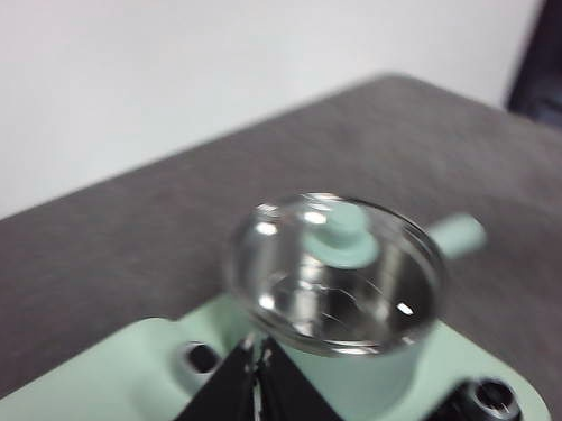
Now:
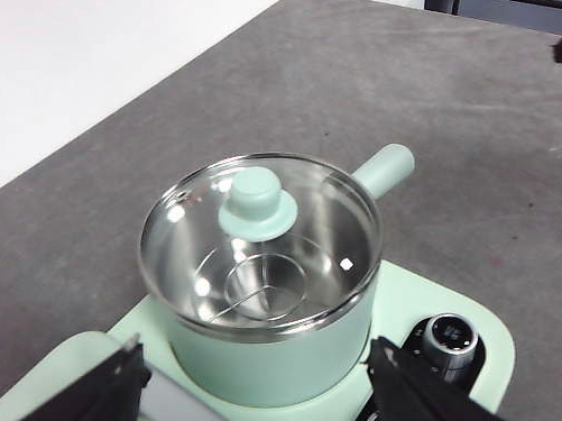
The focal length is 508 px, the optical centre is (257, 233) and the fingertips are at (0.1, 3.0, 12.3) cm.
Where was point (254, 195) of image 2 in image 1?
[345, 226]
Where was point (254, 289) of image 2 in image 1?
[310, 316]
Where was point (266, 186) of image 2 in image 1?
[356, 221]
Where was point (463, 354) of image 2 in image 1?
[503, 419]
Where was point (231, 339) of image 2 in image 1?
[294, 345]
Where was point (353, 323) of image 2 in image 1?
[399, 366]
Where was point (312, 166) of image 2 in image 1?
[393, 219]
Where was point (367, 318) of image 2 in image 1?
[410, 367]
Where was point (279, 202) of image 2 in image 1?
[363, 239]
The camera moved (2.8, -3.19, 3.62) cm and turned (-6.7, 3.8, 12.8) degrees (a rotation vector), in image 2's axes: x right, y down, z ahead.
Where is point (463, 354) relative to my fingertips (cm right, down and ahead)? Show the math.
Same point in image 1: (503, 419)
Lens distortion: small
Without the rotation = (503, 419) rotated by (6.7, -3.8, -12.8) degrees = (483, 299)
Disparity in y = 299 - 354 = -55 px
Pixels from centre = 299 - 233 = 66 px
Depth = (focal length * move down - pixels from centre * move ahead) / disparity = (508 * (-3.19) - 66 * 3.62) / (-55) = (-1620.52 - 238.92) / (-55) = -1859.44 / (-55) = 33.8 cm
Right of the camera = (x - centre x) * depth / focal length = (463 - 257) * 33.8 / 508 = 13.7 cm
Down from the camera = (y - centre y) * depth / focal length = (354 - 233) * 33.8 / 508 = 8.1 cm
Offset = (right, down, depth) - fingertips = (13.7, 8.1, 33.8) - (0.1, 3.0, 12.3) = (13.6, 5.1, 21.5) cm
Would the fingertips close on that exact spot? no
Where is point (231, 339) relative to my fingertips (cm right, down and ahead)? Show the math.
Same point in image 1: (294, 345)
Lens distortion: small
Without the rotation = (294, 345) rotated by (6.7, -3.8, -12.8) degrees = (277, 277)
Disparity in y = 277 - 339 = -62 px
Pixels from centre = 277 - 233 = 44 px
Depth = (focal length * move down - pixels from centre * move ahead) / disparity = (508 * (-3.19) - 44 * 3.62) / (-62) = (-1620.52 - 159.28) / (-62) = -1779.8 / (-62) = 28.7 cm
Right of the camera = (x - centre x) * depth / focal length = (231 - 257) * 28.7 / 508 = -1.5 cm
Down from the camera = (y - centre y) * depth / focal length = (339 - 233) * 28.7 / 508 = 6.0 cm
Offset = (right, down, depth) - fingertips = (-1.5, 6.0, 28.7) - (0.1, 3.0, 12.3) = (-1.6, 3.0, 16.4) cm
Would the fingertips close on that exact spot? no
